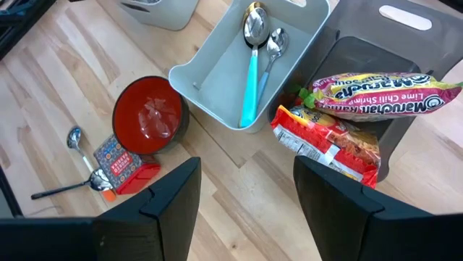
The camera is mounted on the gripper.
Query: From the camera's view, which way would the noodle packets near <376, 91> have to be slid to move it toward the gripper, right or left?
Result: left
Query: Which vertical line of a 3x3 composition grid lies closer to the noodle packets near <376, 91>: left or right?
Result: right
